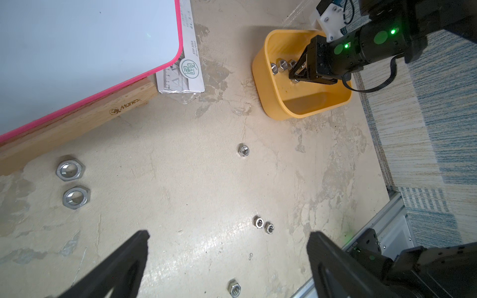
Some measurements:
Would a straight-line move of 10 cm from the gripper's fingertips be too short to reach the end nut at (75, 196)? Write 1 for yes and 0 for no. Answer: 1
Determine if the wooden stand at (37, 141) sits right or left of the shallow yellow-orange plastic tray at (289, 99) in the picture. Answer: left
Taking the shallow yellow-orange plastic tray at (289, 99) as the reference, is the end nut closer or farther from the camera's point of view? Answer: closer
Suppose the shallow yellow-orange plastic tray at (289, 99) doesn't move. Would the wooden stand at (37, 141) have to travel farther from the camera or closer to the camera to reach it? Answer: farther
